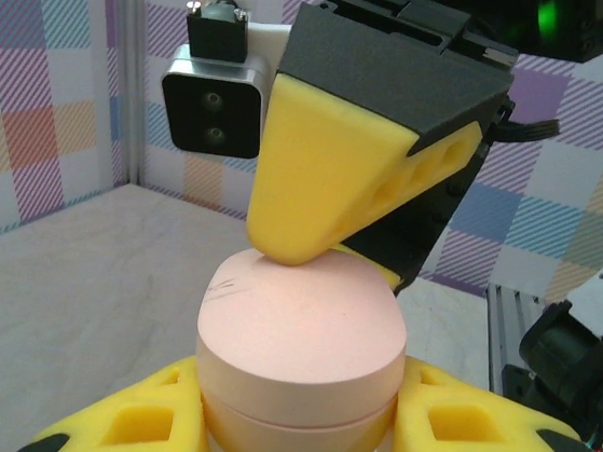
Operator: So how far away from us is the case near x=300, y=344 in this picture?
Robot: ~7.0 centimeters.
Operator: So how far away from us is point x=443, y=391 in this picture?
Robot: ~7.1 centimeters.
Operator: So how far away from us is point x=112, y=385 in this picture?
Robot: ~41.7 centimeters.
Operator: So how far away from us is point x=306, y=149 in this picture?
Robot: ~9.0 centimeters.
Operator: So how far away from us is point x=364, y=80 in this picture?
Robot: ~9.4 centimeters.
